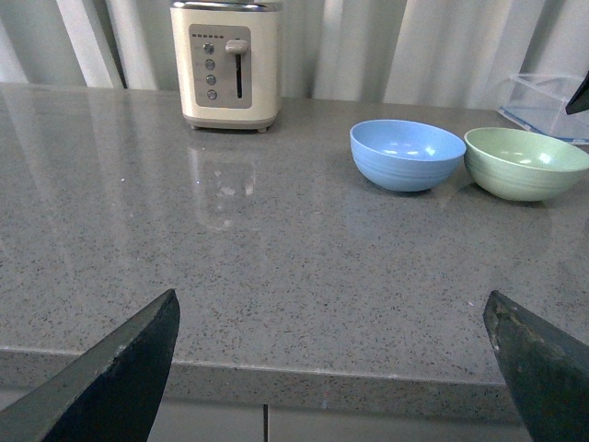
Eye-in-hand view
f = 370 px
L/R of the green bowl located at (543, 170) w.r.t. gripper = Right.
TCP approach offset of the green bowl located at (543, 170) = 0.27 m.
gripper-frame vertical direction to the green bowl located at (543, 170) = Down.
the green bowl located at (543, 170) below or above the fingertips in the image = Above.
